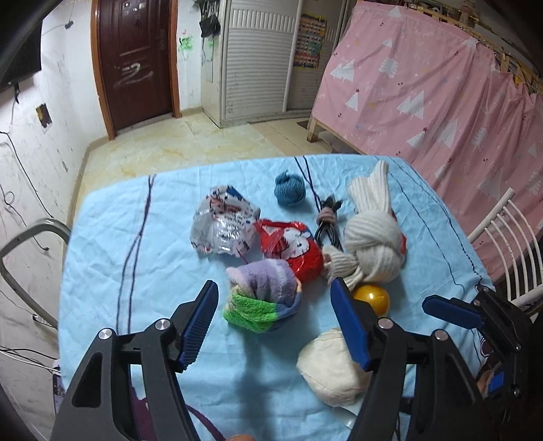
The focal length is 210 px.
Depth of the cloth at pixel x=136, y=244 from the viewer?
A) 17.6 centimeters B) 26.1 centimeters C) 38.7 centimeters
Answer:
A
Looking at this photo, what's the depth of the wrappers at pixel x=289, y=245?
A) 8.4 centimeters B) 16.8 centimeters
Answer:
B
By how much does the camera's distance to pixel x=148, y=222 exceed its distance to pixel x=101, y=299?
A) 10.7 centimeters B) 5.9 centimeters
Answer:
B
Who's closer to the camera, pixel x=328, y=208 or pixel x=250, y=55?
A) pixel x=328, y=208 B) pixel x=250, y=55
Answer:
A
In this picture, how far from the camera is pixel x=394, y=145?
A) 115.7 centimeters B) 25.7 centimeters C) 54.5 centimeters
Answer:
A
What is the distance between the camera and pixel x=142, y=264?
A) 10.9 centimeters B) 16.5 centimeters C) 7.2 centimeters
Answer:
B
